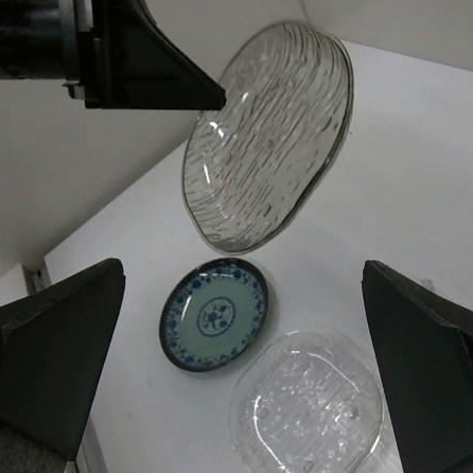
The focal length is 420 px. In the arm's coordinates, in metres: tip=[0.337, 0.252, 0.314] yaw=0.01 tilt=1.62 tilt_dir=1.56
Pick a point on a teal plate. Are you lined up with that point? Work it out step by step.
Teal plate: at (213, 314)
Spot straight below the gripper: (391, 459)
Error right in the picture ≈ -0.181 m
Error up in the picture ≈ 0.176 m
Picture right, in the arm's axes = (cos(yaw), sin(yaw)) = (cos(0.01), sin(0.01)) = (1.000, 0.010)
Picture up, in the arm's axes = (-sin(yaw), cos(yaw)) = (-0.010, 1.000)
Move = error right × picture right + error up × picture up = -0.181 × (1.000, 0.010) + 0.176 × (-0.010, 1.000) = (-0.183, 0.174) m
Target = tip + move = (0.337, 0.252) + (-0.183, 0.174) = (0.154, 0.426) m
Distance to move = √((-0.183)² + 0.174²) = 0.253 m
Lined up (within 0.02 m)? 0.253 ≥ 0.02, so no
